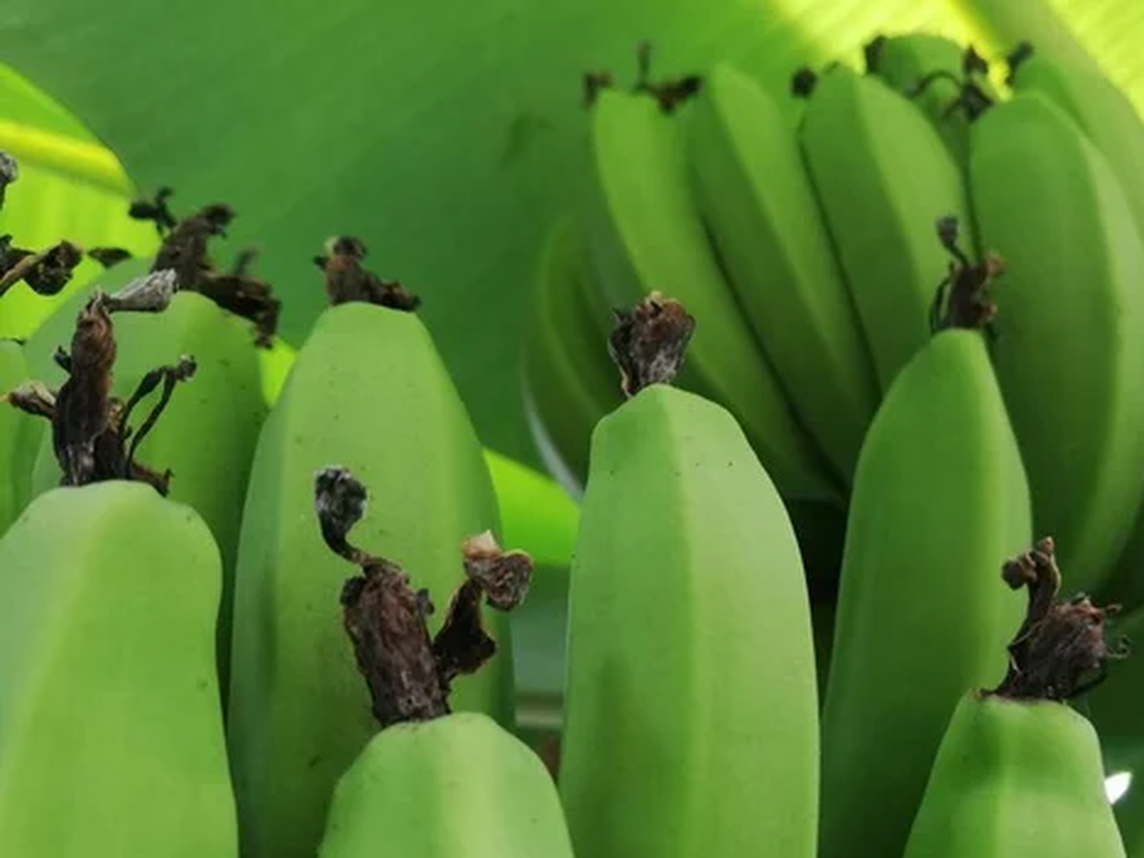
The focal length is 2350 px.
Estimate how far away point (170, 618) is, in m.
0.29
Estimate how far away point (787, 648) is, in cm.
31.8
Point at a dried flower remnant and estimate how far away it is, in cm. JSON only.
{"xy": [407, 611], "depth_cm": 29.7}
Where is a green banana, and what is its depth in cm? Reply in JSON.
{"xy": [302, 584], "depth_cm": 32.7}
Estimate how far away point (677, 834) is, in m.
0.31
